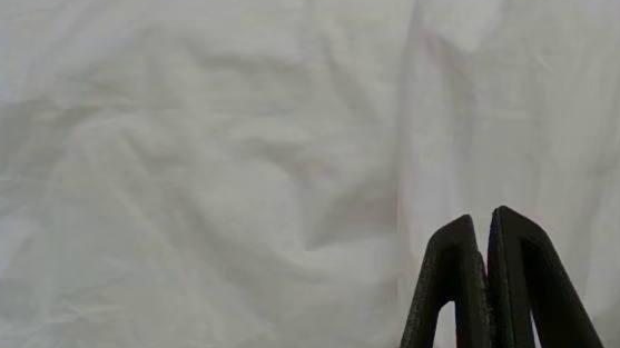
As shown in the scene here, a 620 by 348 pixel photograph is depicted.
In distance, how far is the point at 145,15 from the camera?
0.52 meters

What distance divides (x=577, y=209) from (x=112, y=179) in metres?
0.30

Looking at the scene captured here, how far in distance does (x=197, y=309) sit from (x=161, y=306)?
25mm

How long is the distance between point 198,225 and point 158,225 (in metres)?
0.03

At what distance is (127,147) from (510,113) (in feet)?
0.82

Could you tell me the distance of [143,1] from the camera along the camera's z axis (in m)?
0.53

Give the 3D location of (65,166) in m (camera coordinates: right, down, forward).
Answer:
(-0.160, -0.003, 0.515)

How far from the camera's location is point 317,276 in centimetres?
46.7

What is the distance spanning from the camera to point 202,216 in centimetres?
48.8

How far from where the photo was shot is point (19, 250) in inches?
20.90

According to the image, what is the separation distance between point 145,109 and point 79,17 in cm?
8.8

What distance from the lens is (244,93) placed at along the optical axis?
1.589 ft

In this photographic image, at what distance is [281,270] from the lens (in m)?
0.47

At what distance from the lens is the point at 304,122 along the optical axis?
470 mm

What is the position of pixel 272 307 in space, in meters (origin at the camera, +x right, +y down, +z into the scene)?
(-0.024, 0.088, 0.476)

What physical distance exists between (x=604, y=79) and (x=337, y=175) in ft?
0.56

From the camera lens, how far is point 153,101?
50.0 centimetres

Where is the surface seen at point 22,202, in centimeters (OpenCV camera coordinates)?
(-19.3, 2.2, 52.7)
